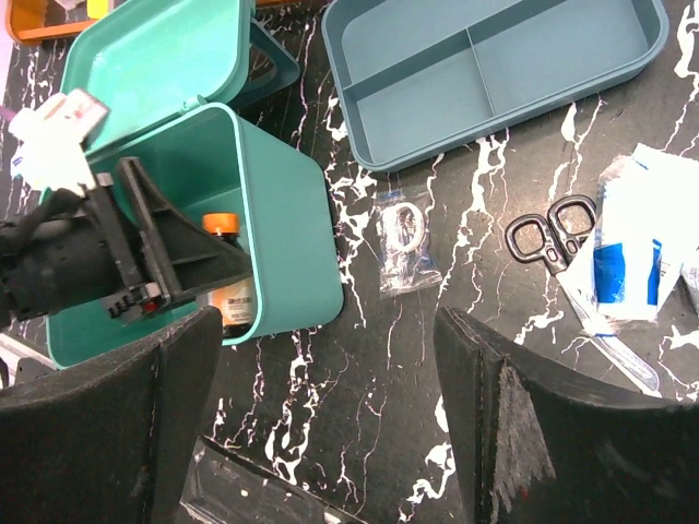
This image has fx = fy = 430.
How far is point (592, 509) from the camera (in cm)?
6.1
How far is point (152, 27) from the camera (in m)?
0.393
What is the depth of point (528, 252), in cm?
30.6
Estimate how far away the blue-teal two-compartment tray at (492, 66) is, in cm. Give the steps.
Real size ≈ 20.1 cm
Edges: (335, 86), (615, 86)
Size in the image = 615 - 335 = 280 px
Depth = focal length · real size / size in the image = 430 · 20.1 / 280 = 30.9 cm
